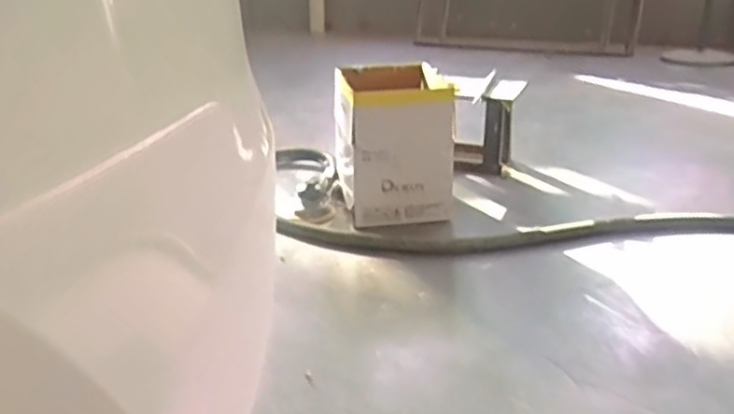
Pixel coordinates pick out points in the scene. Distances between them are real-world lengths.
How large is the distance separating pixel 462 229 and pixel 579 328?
506 millimetres

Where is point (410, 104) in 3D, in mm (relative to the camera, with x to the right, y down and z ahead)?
(111, -261, 1732)

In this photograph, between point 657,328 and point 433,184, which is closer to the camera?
point 657,328

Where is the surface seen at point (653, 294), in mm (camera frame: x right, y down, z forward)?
(606, 186, 1421)

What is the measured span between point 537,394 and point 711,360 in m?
0.369

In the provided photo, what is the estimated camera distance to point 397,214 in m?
1.823

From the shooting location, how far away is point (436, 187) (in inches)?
71.12

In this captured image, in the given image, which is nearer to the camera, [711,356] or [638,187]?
[711,356]

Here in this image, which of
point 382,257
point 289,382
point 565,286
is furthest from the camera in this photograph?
point 382,257

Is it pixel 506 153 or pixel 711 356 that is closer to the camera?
pixel 711 356

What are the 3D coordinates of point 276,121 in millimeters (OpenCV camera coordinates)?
(-367, -351, 2799)

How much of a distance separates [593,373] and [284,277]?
70.9 cm

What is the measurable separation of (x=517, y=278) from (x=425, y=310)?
231 millimetres

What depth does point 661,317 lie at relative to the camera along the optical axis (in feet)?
4.457

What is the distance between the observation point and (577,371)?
1206mm

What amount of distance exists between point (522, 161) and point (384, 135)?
66.6 cm

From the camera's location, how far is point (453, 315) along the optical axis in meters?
1.347

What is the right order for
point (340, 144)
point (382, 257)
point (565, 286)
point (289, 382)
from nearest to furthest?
point (289, 382) < point (565, 286) < point (382, 257) < point (340, 144)

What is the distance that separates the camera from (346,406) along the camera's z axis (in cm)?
106.3

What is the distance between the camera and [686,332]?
1.309 meters

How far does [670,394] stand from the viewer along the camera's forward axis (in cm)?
114.9

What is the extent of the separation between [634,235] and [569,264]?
0.200 metres

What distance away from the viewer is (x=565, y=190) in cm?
203.4
